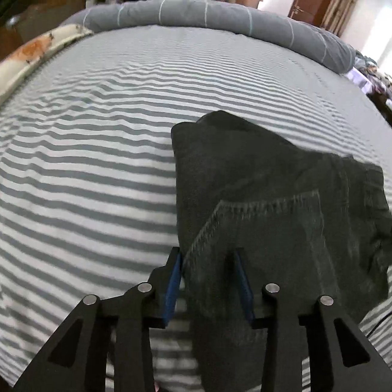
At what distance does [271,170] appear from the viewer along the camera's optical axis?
146 millimetres

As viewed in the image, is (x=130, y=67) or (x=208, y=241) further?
(x=130, y=67)

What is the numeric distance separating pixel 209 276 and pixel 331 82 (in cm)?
76.0

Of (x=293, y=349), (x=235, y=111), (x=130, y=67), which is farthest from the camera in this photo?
(x=130, y=67)

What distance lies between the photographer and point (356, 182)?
0.150m

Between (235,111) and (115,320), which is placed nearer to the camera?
(115,320)

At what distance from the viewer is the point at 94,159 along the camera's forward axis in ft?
0.547

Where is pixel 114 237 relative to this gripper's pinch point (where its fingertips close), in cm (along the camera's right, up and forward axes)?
(-7.2, 0.8, 0.6)

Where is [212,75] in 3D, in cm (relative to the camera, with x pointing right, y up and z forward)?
(2.5, 21.3, 27.6)

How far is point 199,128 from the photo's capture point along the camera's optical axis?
6.36 inches

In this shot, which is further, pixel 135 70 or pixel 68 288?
pixel 135 70

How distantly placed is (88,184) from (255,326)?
0.169 metres

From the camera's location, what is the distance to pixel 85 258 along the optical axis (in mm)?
124

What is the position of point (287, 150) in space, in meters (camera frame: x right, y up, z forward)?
(0.087, 0.044, 0.159)

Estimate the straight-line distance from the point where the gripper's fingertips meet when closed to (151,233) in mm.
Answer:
45

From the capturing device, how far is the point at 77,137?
0.585 ft

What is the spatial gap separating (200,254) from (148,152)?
115 millimetres

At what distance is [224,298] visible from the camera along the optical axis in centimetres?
10.1

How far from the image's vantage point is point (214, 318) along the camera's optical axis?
9.6cm

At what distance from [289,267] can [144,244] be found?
111 millimetres

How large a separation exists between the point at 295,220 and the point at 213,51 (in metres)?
0.430

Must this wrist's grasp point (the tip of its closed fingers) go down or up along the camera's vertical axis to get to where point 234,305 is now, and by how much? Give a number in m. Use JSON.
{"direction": "down", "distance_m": 0.027}

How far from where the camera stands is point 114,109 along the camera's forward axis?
0.675 feet

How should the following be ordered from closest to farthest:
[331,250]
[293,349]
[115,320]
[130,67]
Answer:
[293,349] < [115,320] < [331,250] < [130,67]

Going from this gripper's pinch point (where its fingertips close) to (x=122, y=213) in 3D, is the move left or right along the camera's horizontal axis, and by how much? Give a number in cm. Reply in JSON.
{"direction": "left", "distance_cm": 6.9}

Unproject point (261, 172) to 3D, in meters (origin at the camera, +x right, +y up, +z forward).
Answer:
(0.053, 0.019, 0.143)
